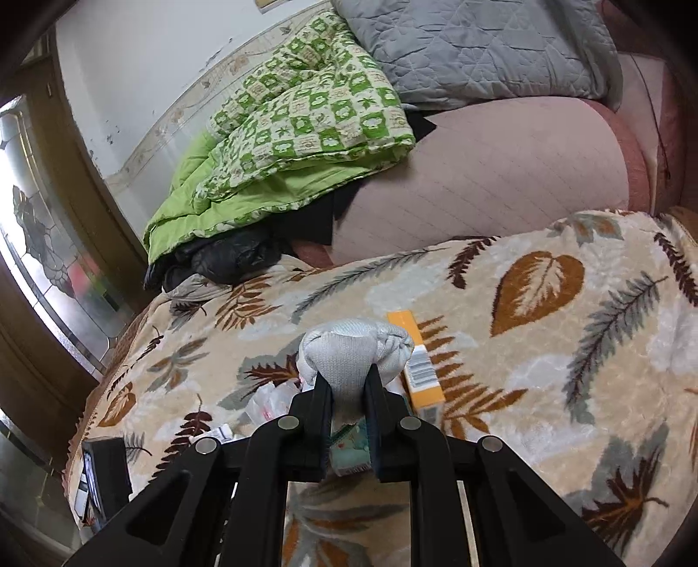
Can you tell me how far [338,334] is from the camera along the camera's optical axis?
0.120 metres

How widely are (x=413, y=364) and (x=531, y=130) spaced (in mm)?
438

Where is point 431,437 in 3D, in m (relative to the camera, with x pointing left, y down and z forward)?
(-0.026, 0.041, 0.071)

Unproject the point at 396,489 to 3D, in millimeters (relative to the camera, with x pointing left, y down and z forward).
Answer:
(-42, 152, 175)

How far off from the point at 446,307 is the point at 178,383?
42.8 centimetres

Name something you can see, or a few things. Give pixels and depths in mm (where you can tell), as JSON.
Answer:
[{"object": "orange box", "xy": [416, 370], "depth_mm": 204}, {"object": "glazed wooden door", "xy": [44, 227]}, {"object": "balled white knit glove", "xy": [350, 352], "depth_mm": 116}, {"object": "green checked quilt", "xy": [296, 117], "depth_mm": 372}, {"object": "grey pillow", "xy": [470, 49]}, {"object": "pink mattress", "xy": [479, 182], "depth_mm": 354}]

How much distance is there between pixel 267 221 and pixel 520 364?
48.0cm

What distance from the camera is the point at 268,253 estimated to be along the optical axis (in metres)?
0.506

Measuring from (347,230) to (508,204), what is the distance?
28.5 centimetres

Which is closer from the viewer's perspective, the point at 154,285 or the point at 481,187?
the point at 481,187

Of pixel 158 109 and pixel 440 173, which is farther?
pixel 158 109

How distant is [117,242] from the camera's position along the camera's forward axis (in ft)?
2.761

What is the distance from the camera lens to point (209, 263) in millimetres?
494

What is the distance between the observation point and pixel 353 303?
37.2 cm

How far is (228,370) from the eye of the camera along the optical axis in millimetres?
363

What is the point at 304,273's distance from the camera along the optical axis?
1.667 feet

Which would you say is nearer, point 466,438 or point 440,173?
point 466,438

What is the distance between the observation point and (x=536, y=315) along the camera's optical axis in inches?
9.28
